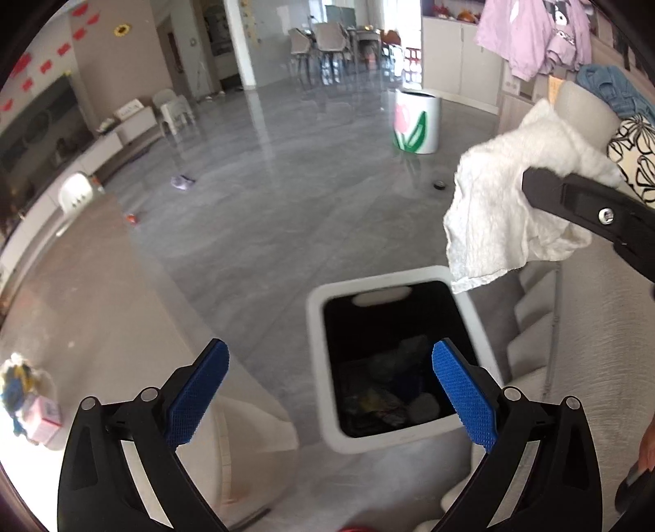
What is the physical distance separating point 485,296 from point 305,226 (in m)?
0.559

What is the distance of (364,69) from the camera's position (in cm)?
273.2

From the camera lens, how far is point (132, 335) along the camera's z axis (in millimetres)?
146

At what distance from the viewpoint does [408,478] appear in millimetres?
344

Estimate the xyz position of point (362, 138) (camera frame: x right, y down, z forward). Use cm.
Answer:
(17.1, -69.8, 115.3)

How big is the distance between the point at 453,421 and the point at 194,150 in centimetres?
192.6

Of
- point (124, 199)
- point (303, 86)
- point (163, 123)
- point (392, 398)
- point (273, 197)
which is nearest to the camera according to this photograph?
point (392, 398)

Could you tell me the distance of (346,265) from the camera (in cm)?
66.3

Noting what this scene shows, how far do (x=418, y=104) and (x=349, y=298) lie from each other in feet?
3.074

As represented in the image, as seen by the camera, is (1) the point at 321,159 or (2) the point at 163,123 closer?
(1) the point at 321,159

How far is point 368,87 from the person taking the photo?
6.725ft

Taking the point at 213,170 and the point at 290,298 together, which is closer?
the point at 290,298

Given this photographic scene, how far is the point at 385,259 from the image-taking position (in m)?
0.660

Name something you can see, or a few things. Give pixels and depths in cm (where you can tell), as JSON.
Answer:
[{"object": "white bin", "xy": [327, 409], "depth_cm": 21.9}, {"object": "tissue", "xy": [499, 217]}, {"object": "tulip", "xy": [402, 118], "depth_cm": 90.3}, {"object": "beige table", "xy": [82, 294]}, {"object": "light sofa", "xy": [581, 348]}]

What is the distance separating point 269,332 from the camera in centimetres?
57.2

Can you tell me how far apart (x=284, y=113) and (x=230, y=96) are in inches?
75.74

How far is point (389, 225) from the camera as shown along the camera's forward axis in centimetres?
73.6

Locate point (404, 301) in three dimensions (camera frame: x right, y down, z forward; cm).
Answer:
(10.2, 3.6, 33.0)
